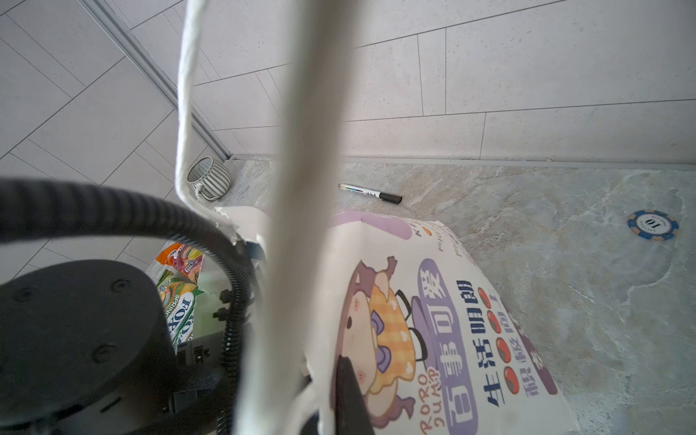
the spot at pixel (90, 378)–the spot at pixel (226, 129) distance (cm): 75
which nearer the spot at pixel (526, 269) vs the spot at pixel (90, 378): spot at pixel (90, 378)
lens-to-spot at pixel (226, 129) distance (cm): 72
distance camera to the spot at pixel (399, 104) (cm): 44
